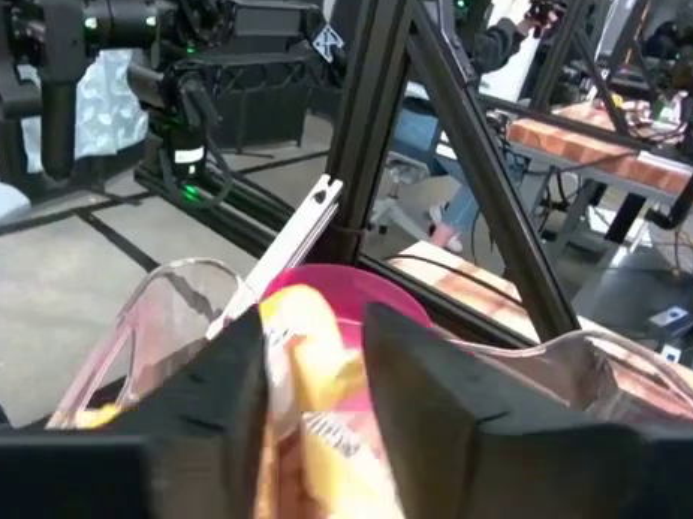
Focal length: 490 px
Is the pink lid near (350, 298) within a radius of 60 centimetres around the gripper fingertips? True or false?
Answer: True
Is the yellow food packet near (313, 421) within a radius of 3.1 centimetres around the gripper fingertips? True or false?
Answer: True
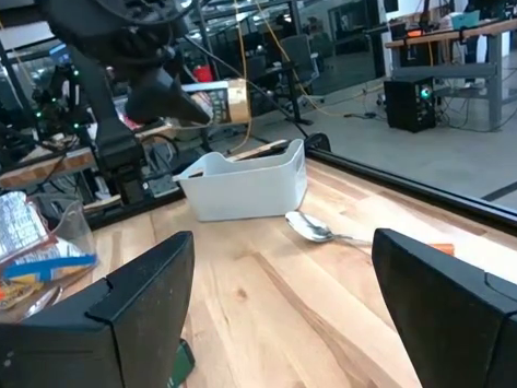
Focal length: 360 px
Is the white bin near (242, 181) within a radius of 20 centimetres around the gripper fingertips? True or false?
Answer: False
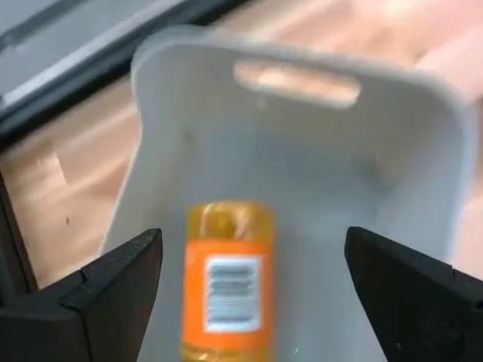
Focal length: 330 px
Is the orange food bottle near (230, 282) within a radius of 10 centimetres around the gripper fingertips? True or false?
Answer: True
